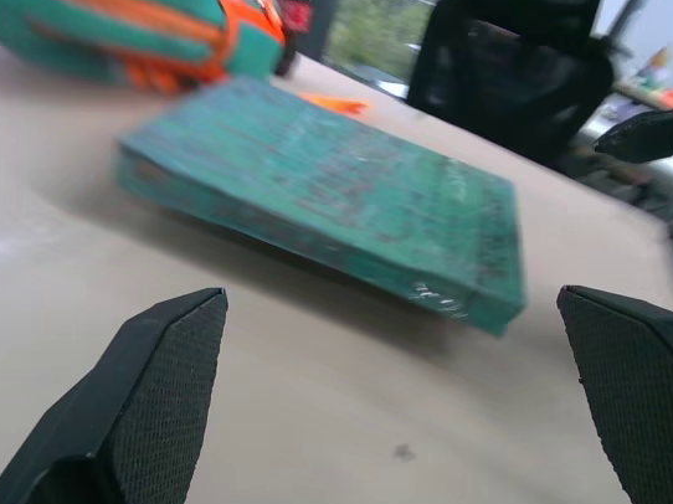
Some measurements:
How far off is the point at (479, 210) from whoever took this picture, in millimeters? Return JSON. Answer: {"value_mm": 341}
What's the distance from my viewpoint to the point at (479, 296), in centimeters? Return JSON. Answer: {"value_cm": 25}
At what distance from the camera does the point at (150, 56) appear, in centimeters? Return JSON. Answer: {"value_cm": 39}
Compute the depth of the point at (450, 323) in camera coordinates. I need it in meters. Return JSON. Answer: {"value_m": 0.31}
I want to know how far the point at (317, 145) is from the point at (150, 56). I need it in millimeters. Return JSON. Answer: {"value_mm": 161}
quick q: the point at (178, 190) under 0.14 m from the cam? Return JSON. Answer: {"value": false}
